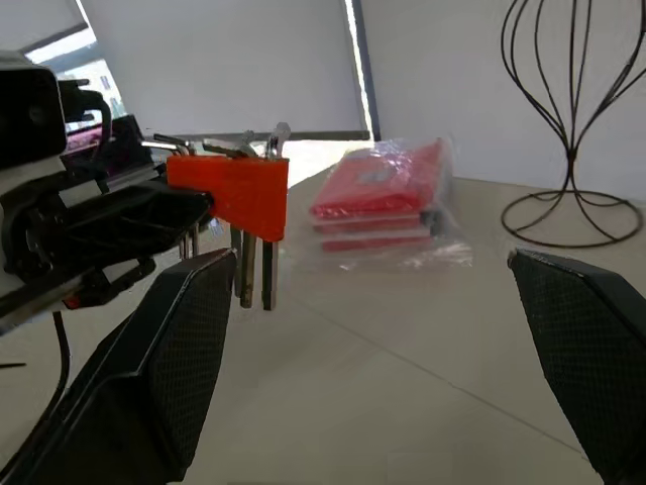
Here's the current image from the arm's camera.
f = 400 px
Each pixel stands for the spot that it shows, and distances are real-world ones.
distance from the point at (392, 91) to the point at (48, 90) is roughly 94.0cm
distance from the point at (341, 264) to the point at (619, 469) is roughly 46.2cm
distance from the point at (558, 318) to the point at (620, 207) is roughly 53.1cm
